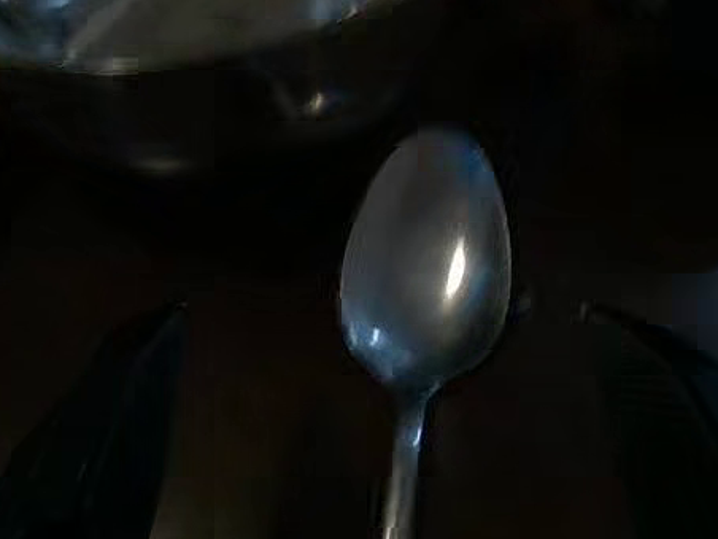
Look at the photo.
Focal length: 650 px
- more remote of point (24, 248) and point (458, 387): point (24, 248)
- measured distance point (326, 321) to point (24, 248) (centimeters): 8
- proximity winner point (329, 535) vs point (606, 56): point (329, 535)
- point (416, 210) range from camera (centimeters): 13
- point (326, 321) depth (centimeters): 14
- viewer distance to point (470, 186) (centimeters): 13
